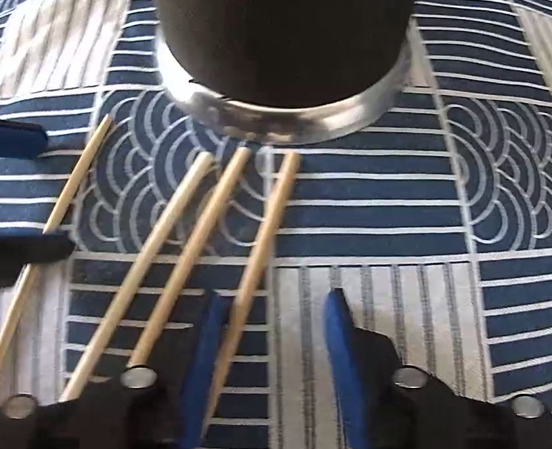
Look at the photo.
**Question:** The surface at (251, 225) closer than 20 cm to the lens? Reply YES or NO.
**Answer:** YES

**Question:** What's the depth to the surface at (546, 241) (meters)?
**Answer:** Roughly 0.137 m from the viewpoint.

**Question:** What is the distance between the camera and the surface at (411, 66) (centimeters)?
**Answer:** Depth: 16.6 cm.

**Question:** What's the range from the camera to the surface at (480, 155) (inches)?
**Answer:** Its depth is about 5.9 in.

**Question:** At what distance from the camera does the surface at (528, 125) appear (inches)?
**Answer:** 6.2 in or so.

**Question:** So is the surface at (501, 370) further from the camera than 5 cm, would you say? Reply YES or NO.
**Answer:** YES

